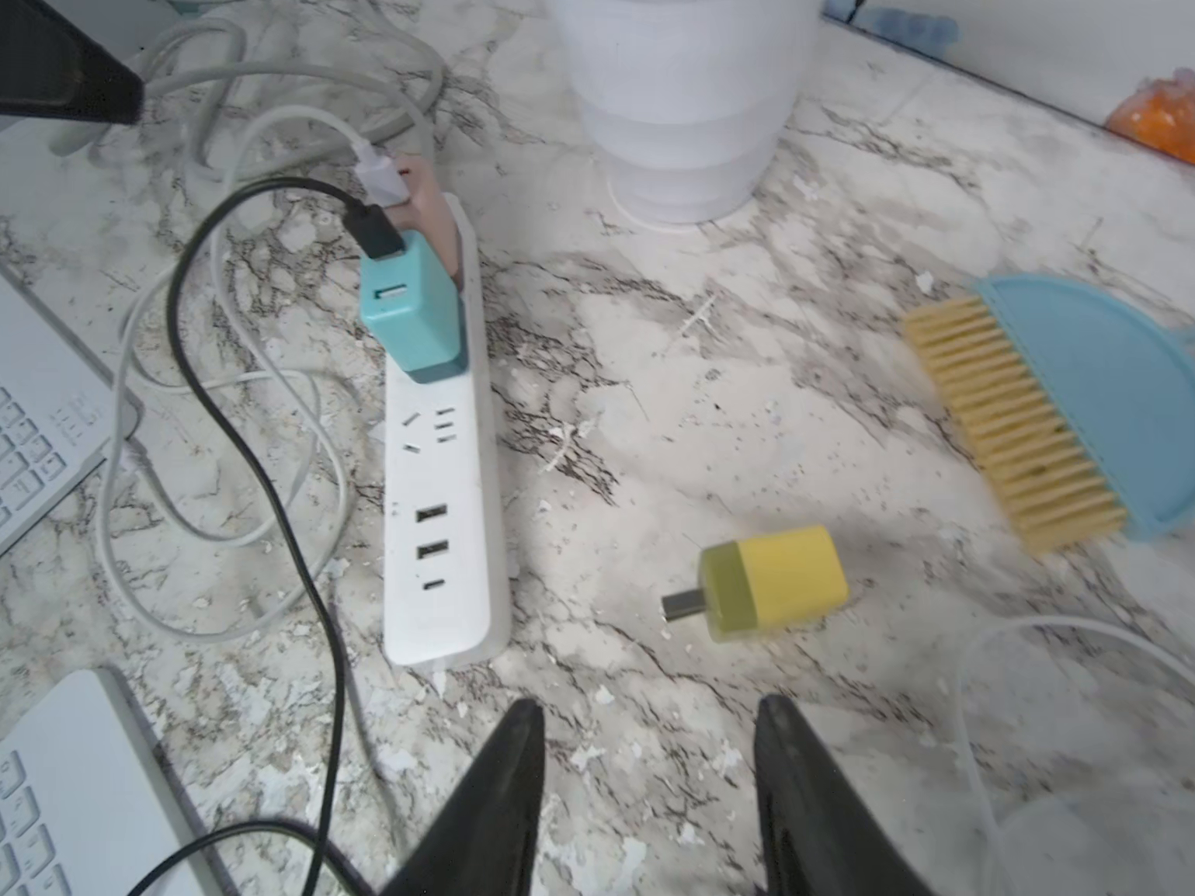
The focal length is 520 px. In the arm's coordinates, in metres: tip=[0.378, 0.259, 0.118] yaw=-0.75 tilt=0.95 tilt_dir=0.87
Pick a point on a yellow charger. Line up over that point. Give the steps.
Yellow charger: at (773, 578)
Going straight down, the gripper lands at: (658, 731)
Error right in the picture ≈ 0.039 m
Error up in the picture ≈ 0.042 m
Picture right, in the arm's axes = (cos(yaw), sin(yaw)) = (cos(-0.75), sin(-0.75)) = (0.732, -0.682)
Picture up, in the arm's axes = (-sin(yaw), cos(yaw)) = (0.682, 0.732)
Move = error right × picture right + error up × picture up = 0.039 × (0.732, -0.682) + 0.042 × (0.682, 0.732) = (0.057, 0.004) m
Target = tip + move = (0.378, 0.259) + (0.057, 0.004) = (0.435, 0.263) m
Length of the move = √(0.057² + 0.004²) = 0.057 m
Lined up before moving (within 0.02 m)? 0.057 ≥ 0.02, so no
